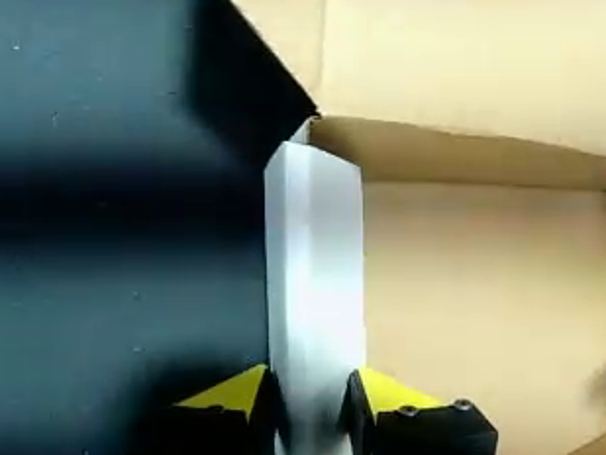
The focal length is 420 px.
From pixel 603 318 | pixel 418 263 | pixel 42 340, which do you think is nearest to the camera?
pixel 42 340

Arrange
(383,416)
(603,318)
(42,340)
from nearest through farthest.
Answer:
(383,416) → (42,340) → (603,318)

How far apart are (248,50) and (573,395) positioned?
0.199 meters

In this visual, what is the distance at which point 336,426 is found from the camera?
0.349 ft

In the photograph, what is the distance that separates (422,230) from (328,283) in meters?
0.046

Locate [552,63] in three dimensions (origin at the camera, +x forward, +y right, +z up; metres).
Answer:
(0.095, 0.070, 0.046)

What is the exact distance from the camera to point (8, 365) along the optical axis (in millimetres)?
100

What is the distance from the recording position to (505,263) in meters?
0.141

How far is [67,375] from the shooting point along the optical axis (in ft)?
0.344

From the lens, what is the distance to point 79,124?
0.355 ft

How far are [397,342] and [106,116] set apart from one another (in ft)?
0.376

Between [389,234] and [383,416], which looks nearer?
[383,416]

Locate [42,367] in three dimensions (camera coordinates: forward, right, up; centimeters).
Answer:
(10.3, -7.9, -4.3)

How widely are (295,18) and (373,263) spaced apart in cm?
7.8

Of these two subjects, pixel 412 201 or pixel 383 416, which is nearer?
pixel 383 416

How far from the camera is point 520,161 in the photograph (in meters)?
0.114

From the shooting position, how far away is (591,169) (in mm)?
123

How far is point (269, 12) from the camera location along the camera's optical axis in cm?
7.5

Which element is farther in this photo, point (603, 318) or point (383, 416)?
point (603, 318)

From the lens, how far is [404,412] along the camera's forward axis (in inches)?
3.15

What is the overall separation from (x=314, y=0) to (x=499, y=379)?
0.471ft

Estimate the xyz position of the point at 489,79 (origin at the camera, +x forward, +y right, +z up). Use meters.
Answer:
(0.090, 0.046, 0.036)

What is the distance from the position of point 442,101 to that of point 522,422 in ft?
0.456
